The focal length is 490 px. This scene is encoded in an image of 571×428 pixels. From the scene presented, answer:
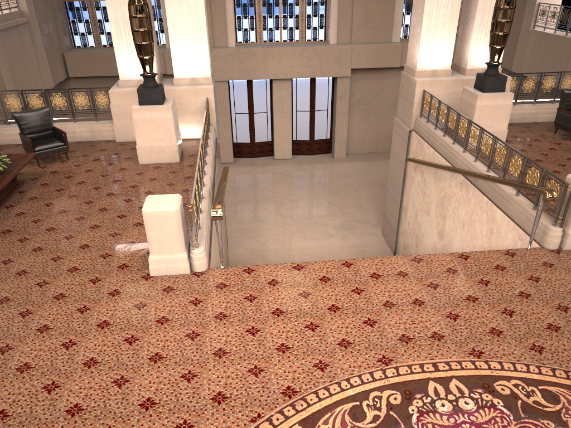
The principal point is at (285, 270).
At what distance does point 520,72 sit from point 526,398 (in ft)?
45.3

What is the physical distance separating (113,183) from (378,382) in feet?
18.5

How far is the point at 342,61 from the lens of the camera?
15.6m

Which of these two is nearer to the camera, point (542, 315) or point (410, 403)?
point (410, 403)

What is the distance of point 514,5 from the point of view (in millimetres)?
8021

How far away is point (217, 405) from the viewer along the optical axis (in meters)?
3.89

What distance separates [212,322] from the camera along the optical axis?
4.79m

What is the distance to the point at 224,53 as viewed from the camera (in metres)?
15.1

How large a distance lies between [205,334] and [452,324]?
7.75ft

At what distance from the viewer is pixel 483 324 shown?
472cm

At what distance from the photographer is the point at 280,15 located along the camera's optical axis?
51.1 feet

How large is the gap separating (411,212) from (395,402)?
7.18m

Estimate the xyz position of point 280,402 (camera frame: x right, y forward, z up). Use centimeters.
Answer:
(-4, 392, -105)

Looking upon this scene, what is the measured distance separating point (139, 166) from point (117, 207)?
1.63 metres

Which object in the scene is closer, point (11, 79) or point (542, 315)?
point (542, 315)

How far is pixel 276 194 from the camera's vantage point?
14.8m

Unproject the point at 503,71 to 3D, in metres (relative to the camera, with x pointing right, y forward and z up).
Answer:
(7.21, 16.23, 6.57)

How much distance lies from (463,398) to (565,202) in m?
3.25

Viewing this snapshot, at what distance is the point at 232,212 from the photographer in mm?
13755

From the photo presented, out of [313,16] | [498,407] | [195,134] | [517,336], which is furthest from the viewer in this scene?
[313,16]

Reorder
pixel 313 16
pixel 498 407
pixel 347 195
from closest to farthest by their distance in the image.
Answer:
pixel 498 407 → pixel 347 195 → pixel 313 16

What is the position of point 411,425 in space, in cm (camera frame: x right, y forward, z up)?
(96, 372, -117)
